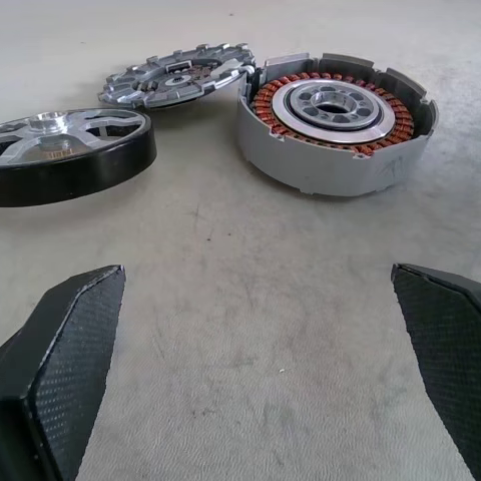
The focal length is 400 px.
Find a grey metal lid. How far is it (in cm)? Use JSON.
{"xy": [175, 79], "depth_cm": 22.6}
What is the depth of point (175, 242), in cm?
15.4
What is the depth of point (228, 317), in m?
0.132
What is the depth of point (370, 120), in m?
0.181
